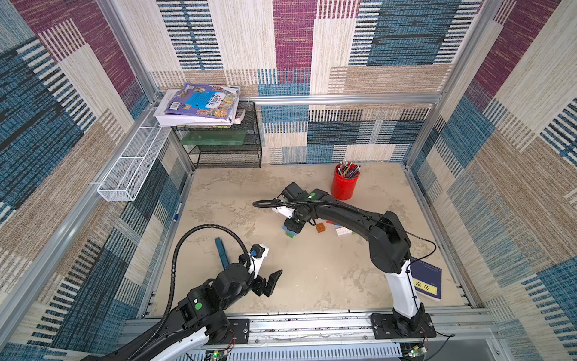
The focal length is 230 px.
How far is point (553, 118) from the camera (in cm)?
57.3
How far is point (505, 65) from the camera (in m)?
0.698
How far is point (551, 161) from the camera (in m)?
0.579
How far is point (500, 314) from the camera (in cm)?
74.5
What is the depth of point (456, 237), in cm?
93.3
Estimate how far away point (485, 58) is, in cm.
77.3
